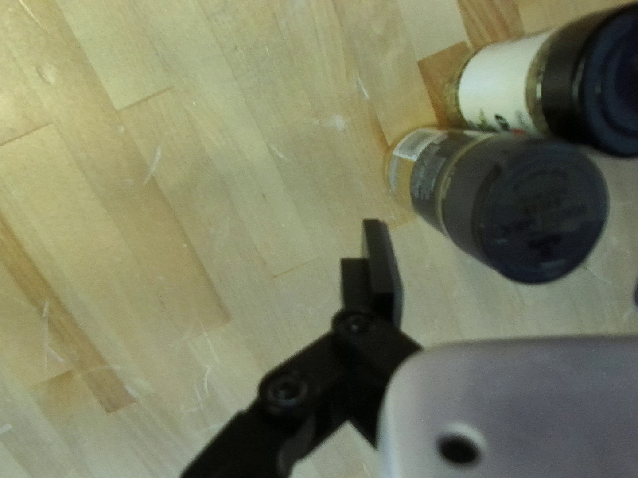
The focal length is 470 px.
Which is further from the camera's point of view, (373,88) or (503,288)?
(503,288)

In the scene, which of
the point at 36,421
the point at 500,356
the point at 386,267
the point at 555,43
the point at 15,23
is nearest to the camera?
the point at 500,356

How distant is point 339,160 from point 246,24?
0.252 feet

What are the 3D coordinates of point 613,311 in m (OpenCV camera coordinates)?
(0.179, 0.044, 0.279)

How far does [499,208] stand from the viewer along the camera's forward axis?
0.447ft

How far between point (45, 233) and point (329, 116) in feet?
0.491

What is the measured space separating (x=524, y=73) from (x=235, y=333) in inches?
7.36

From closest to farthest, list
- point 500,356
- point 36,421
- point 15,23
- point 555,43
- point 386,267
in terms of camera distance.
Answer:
point 500,356 → point 386,267 → point 555,43 → point 15,23 → point 36,421

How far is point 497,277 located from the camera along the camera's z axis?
264mm

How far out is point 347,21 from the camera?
8.60 inches

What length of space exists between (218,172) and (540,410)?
0.192 meters

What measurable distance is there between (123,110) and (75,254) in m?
0.075

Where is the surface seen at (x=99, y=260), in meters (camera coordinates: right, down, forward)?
(-0.110, 0.011, 0.236)

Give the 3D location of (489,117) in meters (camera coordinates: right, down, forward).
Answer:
(0.069, -0.049, 0.185)

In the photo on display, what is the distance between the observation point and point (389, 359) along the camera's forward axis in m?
0.094

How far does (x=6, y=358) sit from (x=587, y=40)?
0.289 metres

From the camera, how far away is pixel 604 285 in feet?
0.897

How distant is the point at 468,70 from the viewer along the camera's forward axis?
0.204 m

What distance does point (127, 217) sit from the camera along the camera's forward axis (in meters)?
0.232

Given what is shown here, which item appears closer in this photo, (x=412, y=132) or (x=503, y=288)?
(x=412, y=132)

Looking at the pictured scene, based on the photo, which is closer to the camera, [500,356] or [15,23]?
[500,356]

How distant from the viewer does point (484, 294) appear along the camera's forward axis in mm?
266

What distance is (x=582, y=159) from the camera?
0.442 feet
